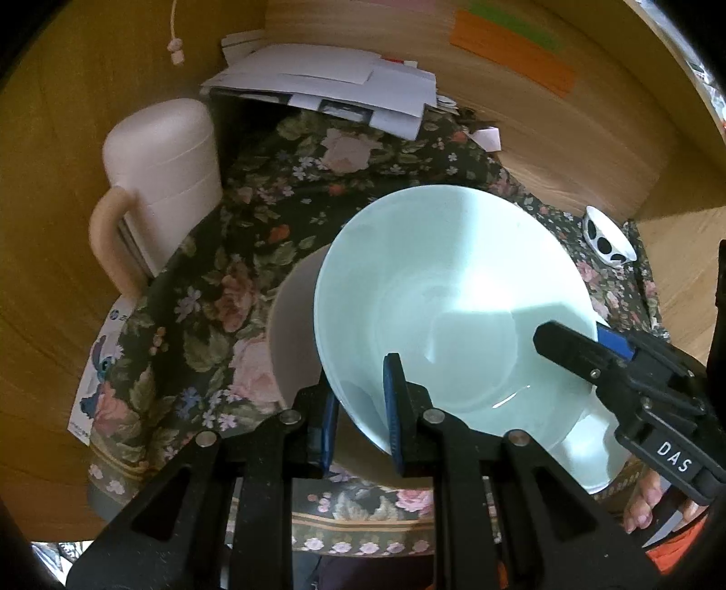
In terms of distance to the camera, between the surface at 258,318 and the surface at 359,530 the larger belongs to the surface at 258,318.
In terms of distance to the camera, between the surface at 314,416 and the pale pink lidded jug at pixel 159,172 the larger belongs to the pale pink lidded jug at pixel 159,172.
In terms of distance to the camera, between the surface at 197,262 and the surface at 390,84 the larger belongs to the surface at 390,84.
